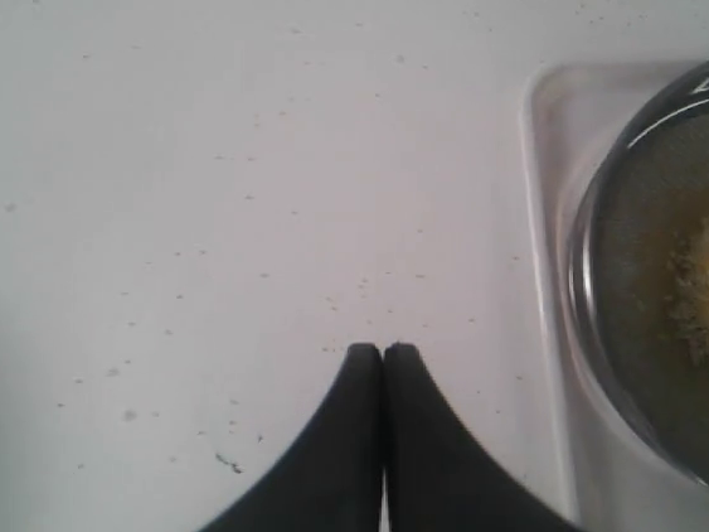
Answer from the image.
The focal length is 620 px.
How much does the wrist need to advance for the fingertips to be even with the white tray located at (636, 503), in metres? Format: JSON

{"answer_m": 0.12}

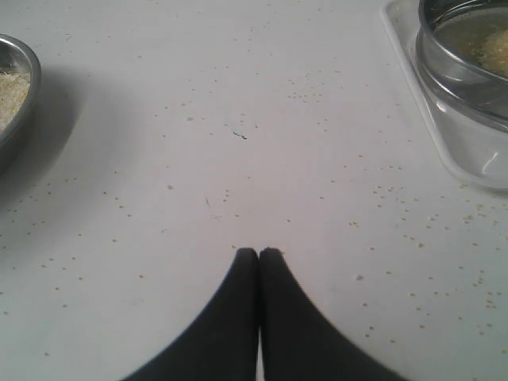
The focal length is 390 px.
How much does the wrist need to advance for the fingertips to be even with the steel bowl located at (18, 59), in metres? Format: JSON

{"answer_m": 0.28}

